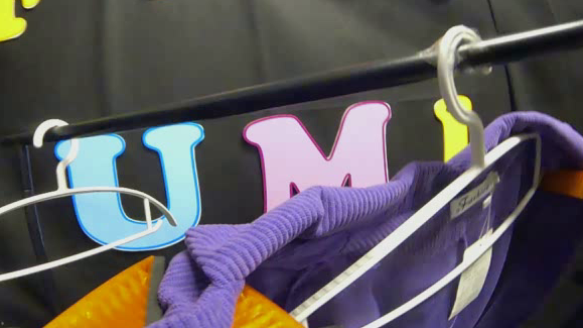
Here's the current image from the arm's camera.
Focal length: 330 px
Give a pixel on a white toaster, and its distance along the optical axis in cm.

No white toaster in view, so I can't say.

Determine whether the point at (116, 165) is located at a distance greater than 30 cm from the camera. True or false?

True.

